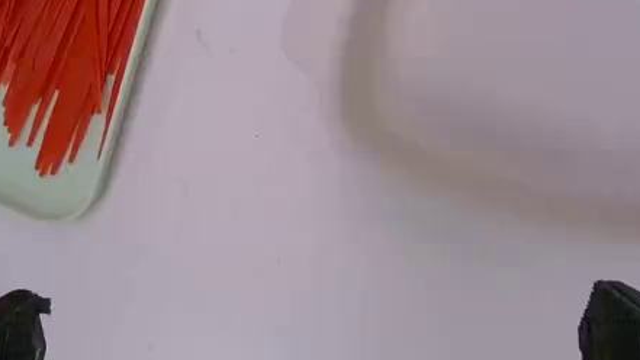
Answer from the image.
Q1. Would the tray at column 64, row 192 be right of centre in a horizontally flipped copy of this image?
A1. Yes

Q2. Where would you grab the tray at column 64, row 192, its left or right side, to pull it out toward the nearest side edge of the image?
A2. Left

